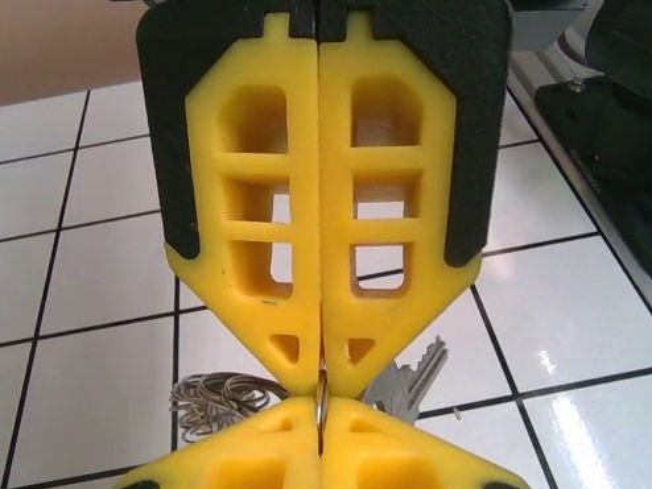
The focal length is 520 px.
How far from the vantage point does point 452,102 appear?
0.244 feet

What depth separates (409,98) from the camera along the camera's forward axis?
0.077 meters

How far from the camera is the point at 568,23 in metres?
0.111

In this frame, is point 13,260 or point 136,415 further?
point 13,260

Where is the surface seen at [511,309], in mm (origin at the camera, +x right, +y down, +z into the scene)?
(118, 41, 336)

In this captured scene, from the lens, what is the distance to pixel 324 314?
8.7 cm

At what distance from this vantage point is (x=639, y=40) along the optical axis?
0.298 meters

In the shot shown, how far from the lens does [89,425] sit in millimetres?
314

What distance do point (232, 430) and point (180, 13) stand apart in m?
0.062

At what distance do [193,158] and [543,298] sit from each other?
1.012 feet

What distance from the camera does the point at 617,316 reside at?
1.069ft

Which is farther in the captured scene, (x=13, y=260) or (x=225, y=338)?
(x=13, y=260)

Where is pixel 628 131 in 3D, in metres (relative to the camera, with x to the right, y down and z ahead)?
(0.204, -0.077, 0.353)

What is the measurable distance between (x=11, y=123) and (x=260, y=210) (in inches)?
20.96

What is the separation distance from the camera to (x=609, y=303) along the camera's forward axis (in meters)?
0.332

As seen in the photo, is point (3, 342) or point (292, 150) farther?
point (3, 342)

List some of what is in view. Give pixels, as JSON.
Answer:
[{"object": "silver key", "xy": [419, 377]}]
